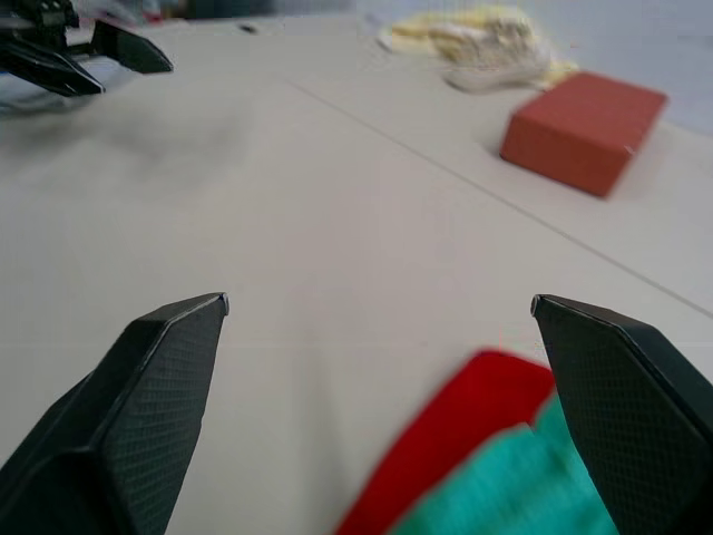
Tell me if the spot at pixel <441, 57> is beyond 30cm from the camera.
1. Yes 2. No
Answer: 1
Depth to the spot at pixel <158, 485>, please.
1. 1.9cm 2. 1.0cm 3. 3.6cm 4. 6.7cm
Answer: 4
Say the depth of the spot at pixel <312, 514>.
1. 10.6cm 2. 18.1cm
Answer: 2
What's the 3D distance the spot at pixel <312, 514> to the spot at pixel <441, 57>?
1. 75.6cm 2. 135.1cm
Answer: 1
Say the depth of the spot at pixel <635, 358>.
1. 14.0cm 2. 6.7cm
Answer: 2
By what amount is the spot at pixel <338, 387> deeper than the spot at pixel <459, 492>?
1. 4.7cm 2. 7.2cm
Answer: 1
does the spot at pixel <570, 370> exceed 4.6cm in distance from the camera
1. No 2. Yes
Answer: 2
